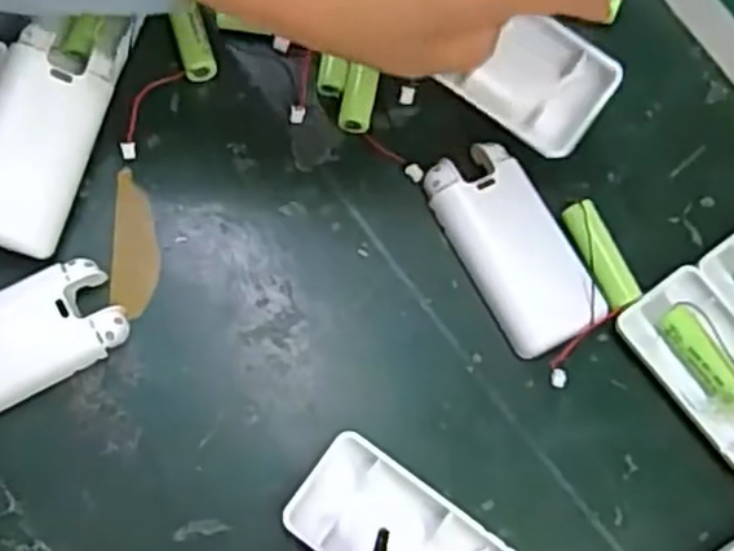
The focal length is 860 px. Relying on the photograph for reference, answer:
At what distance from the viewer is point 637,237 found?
0.392m

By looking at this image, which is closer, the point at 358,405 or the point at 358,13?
the point at 358,13

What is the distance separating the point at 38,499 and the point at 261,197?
15.7cm

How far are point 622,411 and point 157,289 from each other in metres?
0.205

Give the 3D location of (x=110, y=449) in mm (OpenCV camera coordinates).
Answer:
(-104, 71, 344)

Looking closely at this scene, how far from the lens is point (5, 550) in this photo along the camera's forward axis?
327mm

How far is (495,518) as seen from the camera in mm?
346

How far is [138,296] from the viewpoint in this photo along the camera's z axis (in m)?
0.363

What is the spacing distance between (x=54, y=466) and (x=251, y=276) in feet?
0.366

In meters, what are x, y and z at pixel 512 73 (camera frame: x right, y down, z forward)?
(0.061, -0.085, 0.366)

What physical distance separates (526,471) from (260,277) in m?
0.138

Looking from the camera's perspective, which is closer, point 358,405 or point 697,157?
point 358,405

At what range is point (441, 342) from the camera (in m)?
0.369

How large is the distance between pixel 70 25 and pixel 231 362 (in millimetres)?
167

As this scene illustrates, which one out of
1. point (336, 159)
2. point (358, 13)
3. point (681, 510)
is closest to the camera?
point (358, 13)

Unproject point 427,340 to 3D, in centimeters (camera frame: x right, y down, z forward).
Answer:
(2.5, 2.8, 36.9)

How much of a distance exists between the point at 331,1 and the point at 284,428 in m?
0.168

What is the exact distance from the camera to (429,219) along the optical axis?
1.268 ft

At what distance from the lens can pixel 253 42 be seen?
0.401 meters

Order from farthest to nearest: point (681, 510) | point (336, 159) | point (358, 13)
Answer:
1. point (336, 159)
2. point (681, 510)
3. point (358, 13)

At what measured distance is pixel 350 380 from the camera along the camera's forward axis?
0.361 meters

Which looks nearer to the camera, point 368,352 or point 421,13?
point 421,13

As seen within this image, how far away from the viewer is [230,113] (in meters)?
0.396
